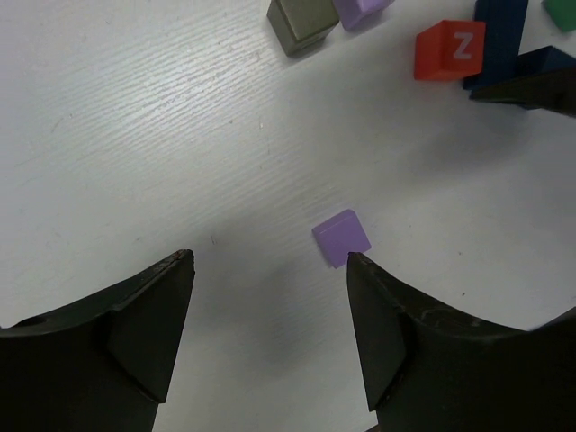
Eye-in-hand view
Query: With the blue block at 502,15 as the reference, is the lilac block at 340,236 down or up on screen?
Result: Down.
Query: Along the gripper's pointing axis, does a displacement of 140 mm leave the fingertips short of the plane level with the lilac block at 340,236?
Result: No.
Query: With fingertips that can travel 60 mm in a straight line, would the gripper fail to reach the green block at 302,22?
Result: Yes.
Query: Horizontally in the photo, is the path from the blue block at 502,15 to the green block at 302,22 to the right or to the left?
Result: Left.
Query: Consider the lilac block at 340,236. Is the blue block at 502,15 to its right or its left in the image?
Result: Right.
